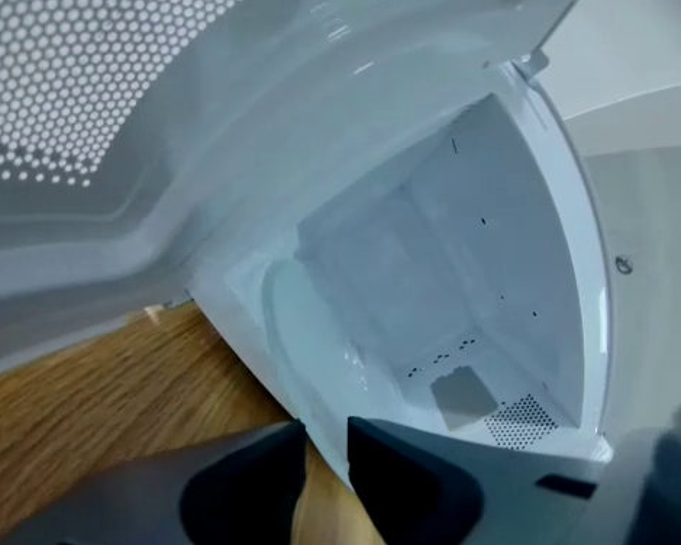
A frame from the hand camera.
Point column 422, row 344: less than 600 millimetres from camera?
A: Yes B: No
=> A
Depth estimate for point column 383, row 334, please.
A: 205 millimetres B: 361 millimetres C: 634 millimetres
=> B
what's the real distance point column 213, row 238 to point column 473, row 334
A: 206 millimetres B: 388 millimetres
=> B
